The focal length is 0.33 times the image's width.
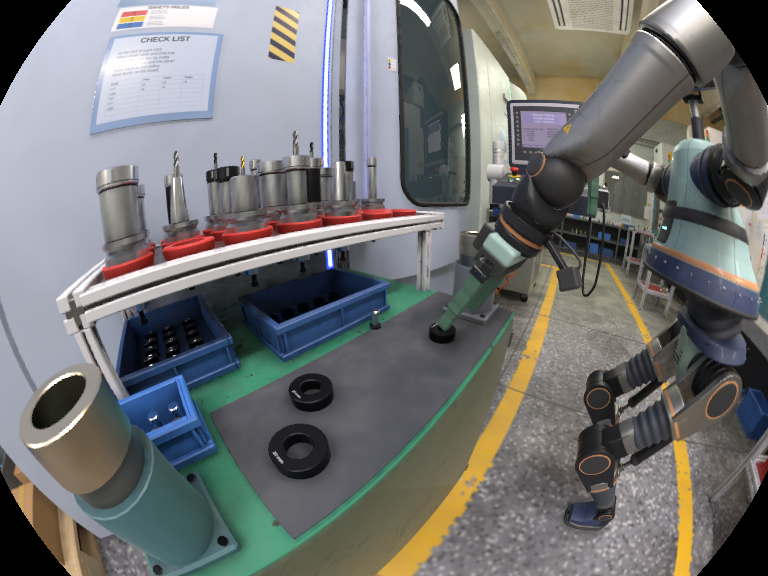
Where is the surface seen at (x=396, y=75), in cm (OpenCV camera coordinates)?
(4.6, -78.6, 72.0)

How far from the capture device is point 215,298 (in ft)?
1.788

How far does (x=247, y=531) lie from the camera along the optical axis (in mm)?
116

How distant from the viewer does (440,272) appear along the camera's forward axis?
1.218 metres

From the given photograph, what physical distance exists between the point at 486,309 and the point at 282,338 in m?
0.351

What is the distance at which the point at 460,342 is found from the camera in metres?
0.387

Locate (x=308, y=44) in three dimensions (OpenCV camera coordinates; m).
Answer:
(-0.230, -0.742, 0.505)

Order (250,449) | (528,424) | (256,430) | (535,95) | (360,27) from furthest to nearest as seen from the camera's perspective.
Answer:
(535,95) → (528,424) → (360,27) → (256,430) → (250,449)

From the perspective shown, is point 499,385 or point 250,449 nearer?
point 250,449

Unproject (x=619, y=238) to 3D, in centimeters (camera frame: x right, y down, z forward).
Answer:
(492.9, -103.6, 368.8)

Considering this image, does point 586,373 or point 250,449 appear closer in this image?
point 250,449

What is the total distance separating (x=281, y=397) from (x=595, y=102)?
0.446 metres

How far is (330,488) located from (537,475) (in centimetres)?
100.6

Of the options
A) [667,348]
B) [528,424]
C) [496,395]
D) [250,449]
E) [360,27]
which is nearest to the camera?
[250,449]

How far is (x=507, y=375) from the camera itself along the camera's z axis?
51.26 inches

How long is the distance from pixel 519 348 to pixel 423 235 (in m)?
1.395

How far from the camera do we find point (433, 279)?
1.185 meters

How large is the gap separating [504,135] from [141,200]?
3.246m

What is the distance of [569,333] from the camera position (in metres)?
1.652

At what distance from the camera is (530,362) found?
4.553ft

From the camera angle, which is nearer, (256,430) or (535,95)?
(256,430)

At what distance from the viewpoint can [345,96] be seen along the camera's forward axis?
2.249 ft

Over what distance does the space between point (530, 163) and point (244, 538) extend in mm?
431
